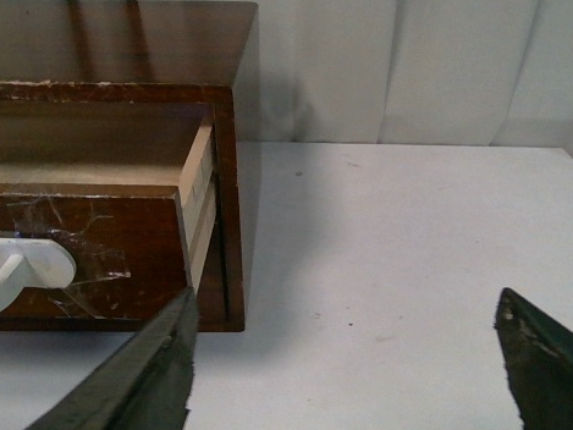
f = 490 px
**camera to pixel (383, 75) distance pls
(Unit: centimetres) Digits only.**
60.9

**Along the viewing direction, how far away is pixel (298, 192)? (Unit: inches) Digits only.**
23.1

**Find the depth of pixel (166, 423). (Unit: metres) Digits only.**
0.085

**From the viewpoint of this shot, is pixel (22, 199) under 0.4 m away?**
Yep.

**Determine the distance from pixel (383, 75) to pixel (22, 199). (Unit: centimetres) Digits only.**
49.1

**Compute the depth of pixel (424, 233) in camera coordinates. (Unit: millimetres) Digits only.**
525

